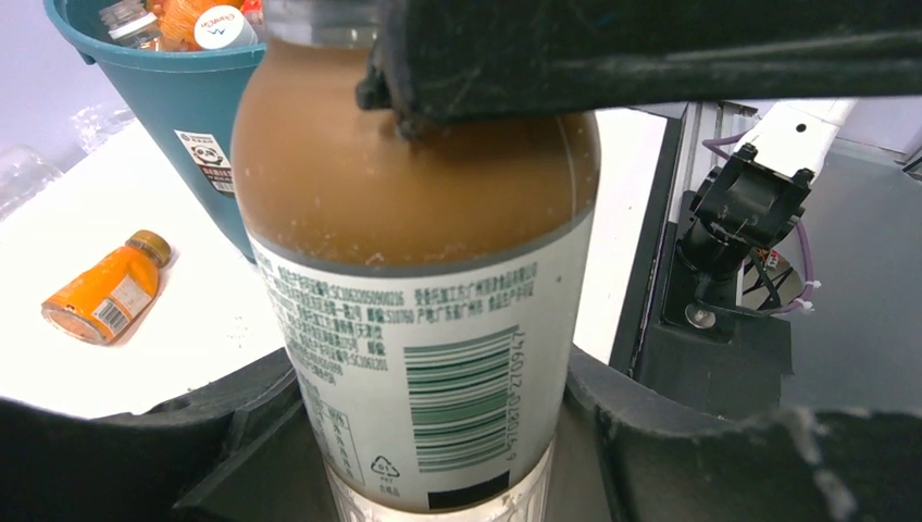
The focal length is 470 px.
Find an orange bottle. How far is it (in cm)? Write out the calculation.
Position in the image: (97, 305)
Edges: (95, 266), (135, 319)
Span in pixels = sqrt((135 - 95)^2 + (319 - 266)^2) = 66 px
Real span: about 6.1 cm
Depth = focal length * real span / span in pixels = 470 * 6.1 / 66 = 43.4 cm
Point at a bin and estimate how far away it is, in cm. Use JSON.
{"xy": [181, 87], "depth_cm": 28.8}
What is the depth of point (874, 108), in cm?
62.0
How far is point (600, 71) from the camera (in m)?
0.04
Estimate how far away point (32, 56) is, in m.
0.54
